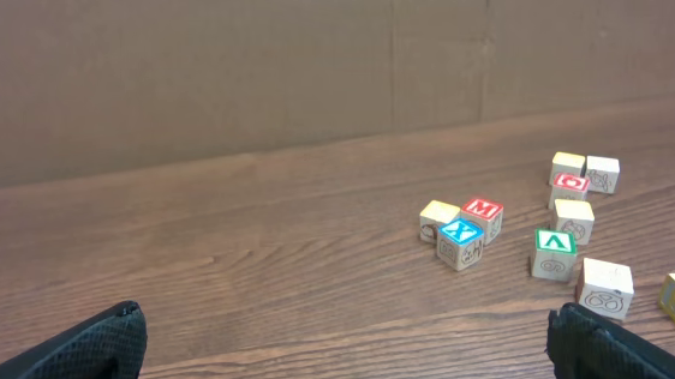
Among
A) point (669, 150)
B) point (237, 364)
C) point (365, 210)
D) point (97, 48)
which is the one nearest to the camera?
point (237, 364)

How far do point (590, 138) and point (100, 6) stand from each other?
0.69 m

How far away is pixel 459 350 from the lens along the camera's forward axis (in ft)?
0.91

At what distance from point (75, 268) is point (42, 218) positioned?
148 millimetres

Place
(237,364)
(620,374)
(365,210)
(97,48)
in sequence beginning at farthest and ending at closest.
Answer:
(97,48), (365,210), (237,364), (620,374)

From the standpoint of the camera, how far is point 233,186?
52.6cm

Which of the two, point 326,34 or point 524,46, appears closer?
point 326,34

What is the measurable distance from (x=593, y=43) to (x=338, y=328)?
0.60 metres

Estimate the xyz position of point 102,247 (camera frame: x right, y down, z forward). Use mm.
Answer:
(-260, 64, 434)

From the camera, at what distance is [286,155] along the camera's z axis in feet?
1.95

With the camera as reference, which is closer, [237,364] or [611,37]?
[237,364]

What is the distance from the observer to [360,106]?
0.60 m

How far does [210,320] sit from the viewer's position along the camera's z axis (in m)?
0.33

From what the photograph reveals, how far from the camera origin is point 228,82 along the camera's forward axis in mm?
572

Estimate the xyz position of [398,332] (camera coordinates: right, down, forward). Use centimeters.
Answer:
(4.6, 10.8, 29.5)

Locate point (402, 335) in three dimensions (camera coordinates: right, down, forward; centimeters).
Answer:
(4.9, 11.0, 29.3)

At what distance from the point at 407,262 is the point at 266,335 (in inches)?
5.57

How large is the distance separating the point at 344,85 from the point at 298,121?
0.09 meters

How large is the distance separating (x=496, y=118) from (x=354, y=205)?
335 mm

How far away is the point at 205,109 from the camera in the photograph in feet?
1.93

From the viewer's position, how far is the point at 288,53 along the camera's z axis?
0.56 m

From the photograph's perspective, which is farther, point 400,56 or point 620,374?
point 400,56

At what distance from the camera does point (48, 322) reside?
1.122ft
